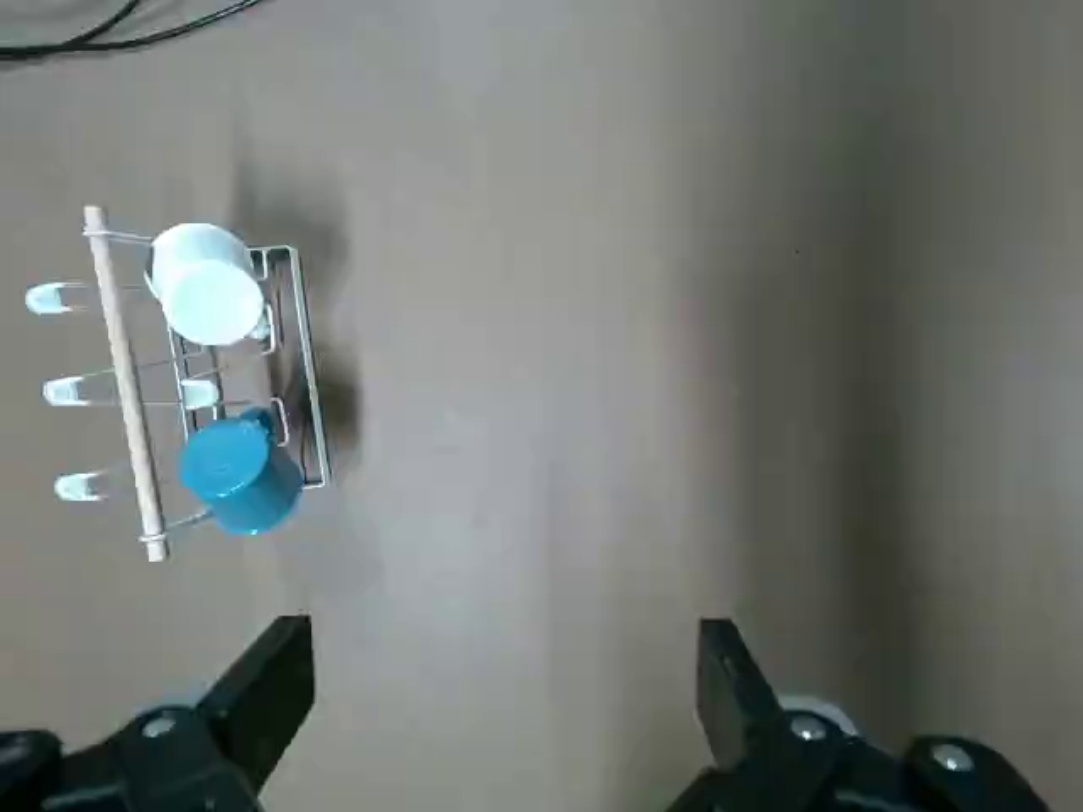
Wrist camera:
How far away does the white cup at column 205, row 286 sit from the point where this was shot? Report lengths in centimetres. Relative to the camera, the white cup at column 205, row 286 sits at a depth of 45.2 centimetres.
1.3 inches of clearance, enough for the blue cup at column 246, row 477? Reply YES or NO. NO.
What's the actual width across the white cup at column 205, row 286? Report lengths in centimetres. A grasp on the white cup at column 205, row 286 requires a jaw opening of about 6.4 centimetres.
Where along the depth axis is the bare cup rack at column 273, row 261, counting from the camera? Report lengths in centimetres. The camera is separated from the bare cup rack at column 273, row 261 by 61.0 centimetres.
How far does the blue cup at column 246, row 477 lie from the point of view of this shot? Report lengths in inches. The estimated depth of the blue cup at column 246, row 477 from the camera is 18.7 inches.
